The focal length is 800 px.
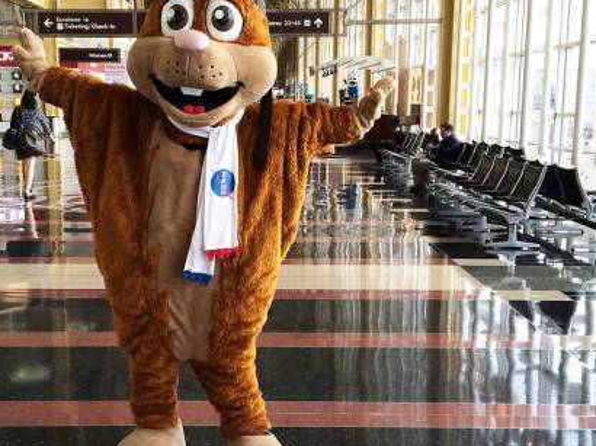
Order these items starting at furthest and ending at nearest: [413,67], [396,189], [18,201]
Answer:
[413,67], [396,189], [18,201]

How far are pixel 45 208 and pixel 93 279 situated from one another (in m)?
4.94

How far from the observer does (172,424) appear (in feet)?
10.8

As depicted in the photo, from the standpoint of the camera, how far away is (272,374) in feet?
14.6

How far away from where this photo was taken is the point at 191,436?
3614 mm

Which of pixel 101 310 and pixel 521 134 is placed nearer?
pixel 101 310

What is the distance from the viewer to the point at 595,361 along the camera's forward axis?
480 centimetres

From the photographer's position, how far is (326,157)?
76.0 feet

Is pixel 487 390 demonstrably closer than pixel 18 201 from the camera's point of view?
Yes

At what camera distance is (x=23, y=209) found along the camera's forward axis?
11058 mm

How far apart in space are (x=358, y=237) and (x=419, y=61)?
1675 cm

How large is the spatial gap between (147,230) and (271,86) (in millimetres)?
702

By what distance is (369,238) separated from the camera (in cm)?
907

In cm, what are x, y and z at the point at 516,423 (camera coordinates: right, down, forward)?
(103, 95, 386)

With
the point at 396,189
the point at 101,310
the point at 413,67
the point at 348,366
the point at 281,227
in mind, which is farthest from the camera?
the point at 413,67

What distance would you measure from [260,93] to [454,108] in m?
17.9

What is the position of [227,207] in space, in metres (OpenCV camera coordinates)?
(-0.26, -0.06, 2.91)

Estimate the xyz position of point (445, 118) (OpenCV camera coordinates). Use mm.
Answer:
(3742, -2665, 20638)

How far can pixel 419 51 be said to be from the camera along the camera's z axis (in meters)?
24.8

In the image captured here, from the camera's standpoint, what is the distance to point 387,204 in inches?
489

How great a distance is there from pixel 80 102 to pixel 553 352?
3296 mm

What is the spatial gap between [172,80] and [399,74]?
2585 centimetres

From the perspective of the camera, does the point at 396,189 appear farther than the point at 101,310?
Yes
